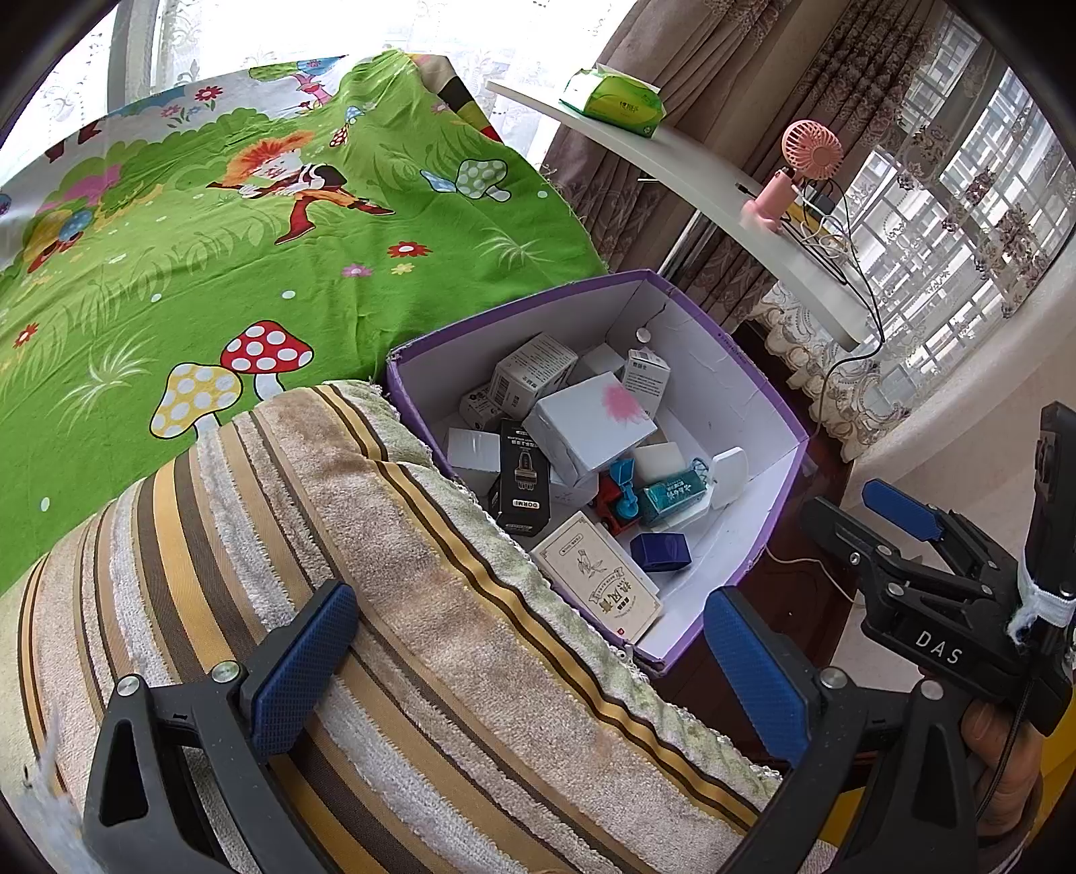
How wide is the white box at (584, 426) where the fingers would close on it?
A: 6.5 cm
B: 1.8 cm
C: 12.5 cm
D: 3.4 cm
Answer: A
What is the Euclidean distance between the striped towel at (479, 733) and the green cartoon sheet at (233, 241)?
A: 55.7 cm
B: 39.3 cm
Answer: B
